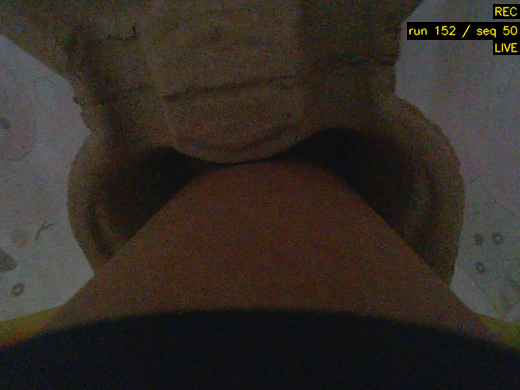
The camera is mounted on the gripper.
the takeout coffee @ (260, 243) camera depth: 5.6 cm.
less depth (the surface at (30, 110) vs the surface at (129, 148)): The surface at (129, 148).
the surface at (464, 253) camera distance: 13.8 cm.
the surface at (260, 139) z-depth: 9.2 cm.
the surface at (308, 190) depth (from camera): 8.0 cm.
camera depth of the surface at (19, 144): 12.4 cm.
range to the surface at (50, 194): 13.6 cm.
